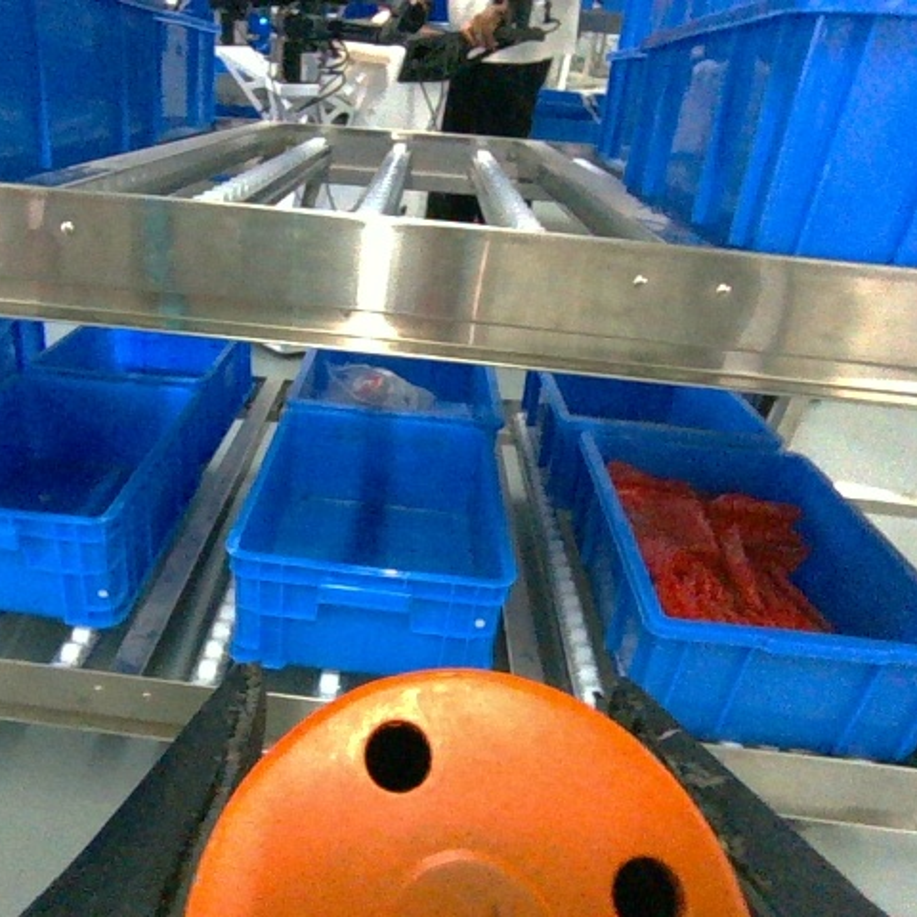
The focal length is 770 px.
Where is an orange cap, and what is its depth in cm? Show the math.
Pixel: (440, 793)
Endpoints: (235, 793), (684, 793)
Size in the image = 684 - 235 = 449 px
Physical size ≈ 3.9 cm
Distance from the camera = focal length · physical size / size in the image = 770 · 3.9 / 449 = 6.7 cm
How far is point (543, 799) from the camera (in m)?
0.07
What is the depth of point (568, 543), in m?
1.24
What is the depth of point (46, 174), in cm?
65.6
